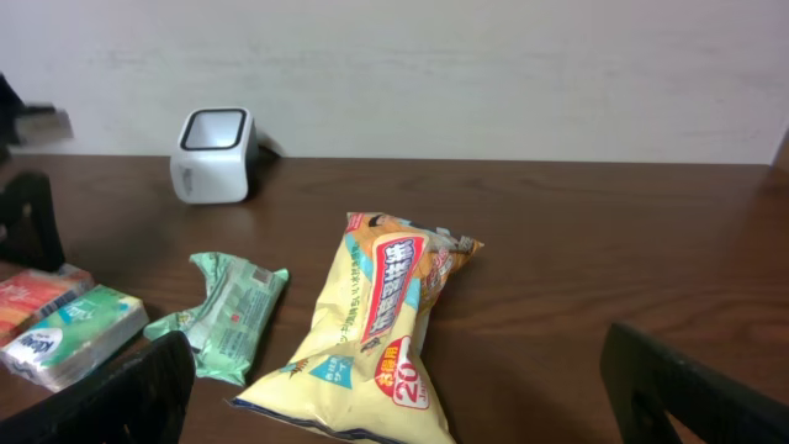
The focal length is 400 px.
Q: Determine if the end effector, advanced 80 cm along its pointing direction, would still be short of the white barcode scanner at (212,160). Answer yes or no.
A: no
Q: Check the distance from my fingertips to the yellow snack bag at (351,390). No need to be exact. Use a full sentence.
A: The separation between the fingertips and the yellow snack bag at (351,390) measures 14 cm.
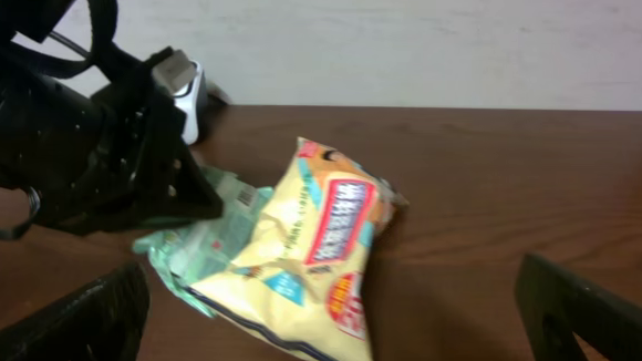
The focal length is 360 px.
Q: Determine if the end effector, advanced 9.7 cm along its pointing direction, would still be short of the teal pack at (190,250). Answer yes or no.
A: yes
Q: Check the distance from my fingertips to the yellow snack bag at (283,291). No need to be exact. Use a full sentence.
A: The separation between the fingertips and the yellow snack bag at (283,291) measures 15 cm.
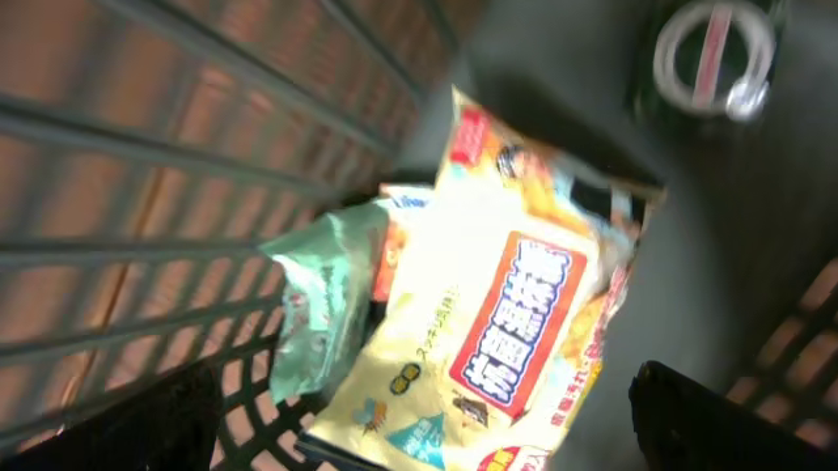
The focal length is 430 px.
Q: Determine if the end effector, advanced 20 cm along its pointing direction, would still be short of the teal pack at (327,254). Answer yes or no.
A: no
Q: Check the distance from my fingertips to the round label at (731,97). No need to be exact. Use a full sentence.
A: The separation between the fingertips and the round label at (731,97) measures 22 cm.
